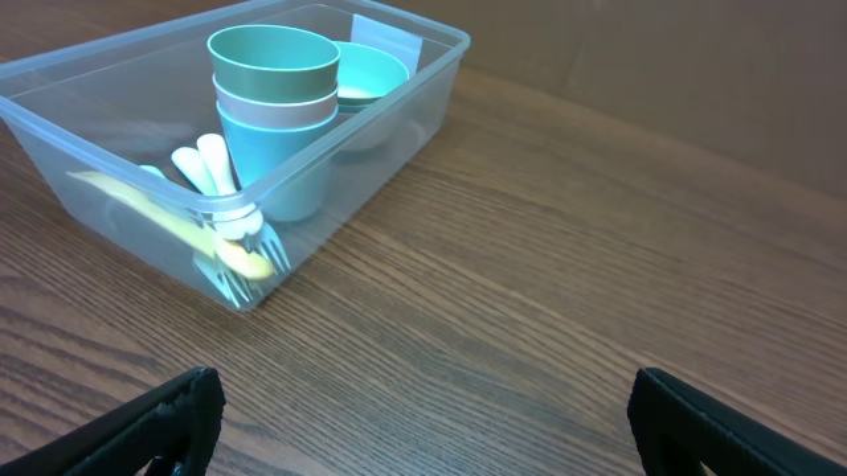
[request] The gripper needs to line up with the container seen at x=107, y=99; what side-to-side move does that take in m? Reply in plain English.
[reply] 0.217 metres to the left, roughly.
[request] The small teal cup seen at x=262, y=147, relative to the gripper: left side or right side? Reply in plain English.
[reply] It's left for the small teal cup seen at x=262, y=147.
[request] In the gripper's frame of reference, is the container seen at x=107, y=99 up or down from the jaws' axis, and how much in m? Reply in plain English.
[reply] Nudge it 0.035 metres up.
[request] Report the depth value at the container seen at x=107, y=99. [m] Reply in plain English.
[reply] Estimated at 0.294 metres.
[request] Report the distance the small teal cup seen at x=262, y=147 lies ahead of the fingertips along the gripper's heading. [m] Reply in plain English.
[reply] The small teal cup seen at x=262, y=147: 0.189 metres.
